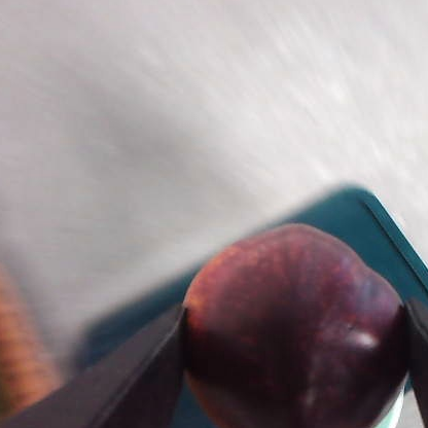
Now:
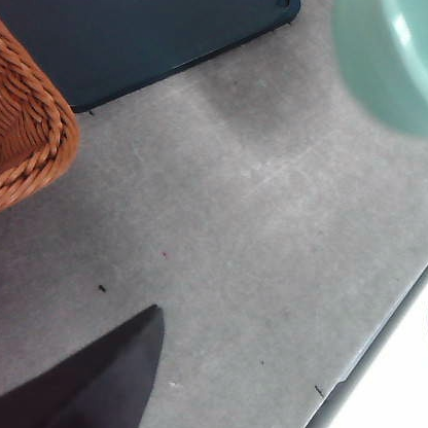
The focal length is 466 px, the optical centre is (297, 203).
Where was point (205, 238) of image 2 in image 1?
out of view
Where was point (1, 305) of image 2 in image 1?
out of view
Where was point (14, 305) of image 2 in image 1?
out of view
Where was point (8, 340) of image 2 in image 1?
out of view
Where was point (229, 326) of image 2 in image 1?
out of view
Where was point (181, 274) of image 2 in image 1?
out of view
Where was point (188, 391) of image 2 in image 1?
out of view
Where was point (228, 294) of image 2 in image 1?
out of view
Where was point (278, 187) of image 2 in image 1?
out of view
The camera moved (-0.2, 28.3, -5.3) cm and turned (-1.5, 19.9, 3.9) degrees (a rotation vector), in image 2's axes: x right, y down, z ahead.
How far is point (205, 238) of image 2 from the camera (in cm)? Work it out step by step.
In image 1: out of view, so can't triangulate
Depth by eye ≈ 32.7 cm
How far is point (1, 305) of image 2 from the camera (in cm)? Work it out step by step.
In image 1: out of view, so can't triangulate
Depth by eye ≈ 25.7 cm
